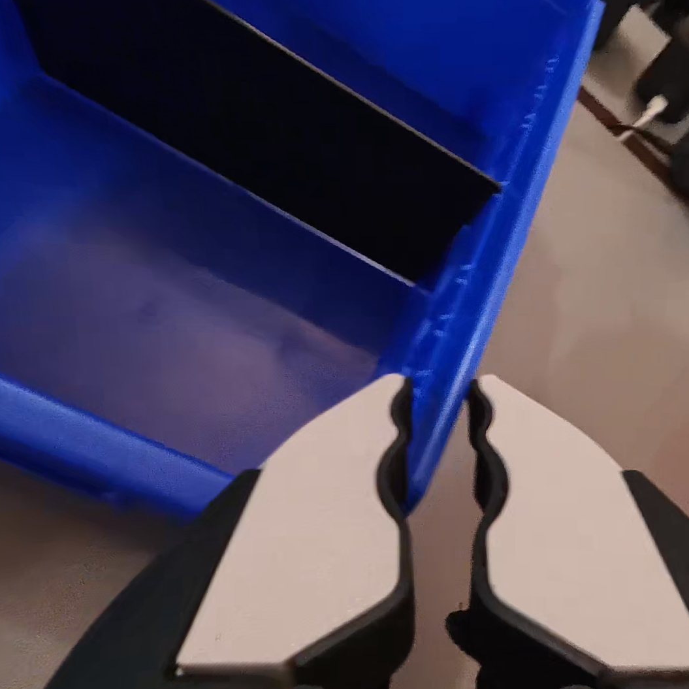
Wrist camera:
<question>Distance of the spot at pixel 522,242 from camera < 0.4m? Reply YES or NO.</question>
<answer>YES</answer>
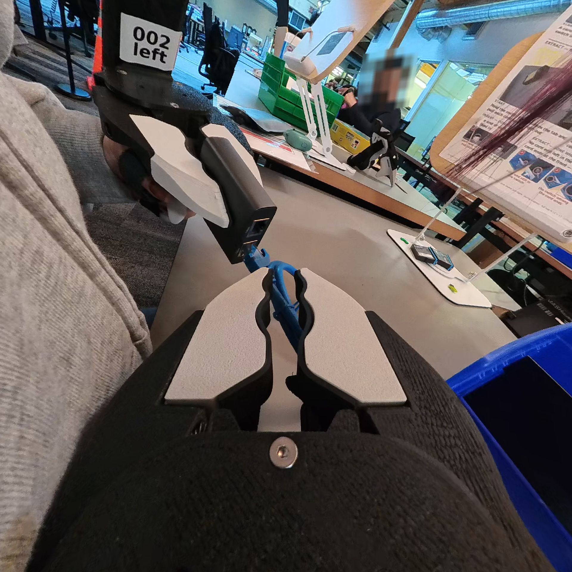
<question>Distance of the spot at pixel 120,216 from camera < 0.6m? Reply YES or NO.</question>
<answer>NO</answer>
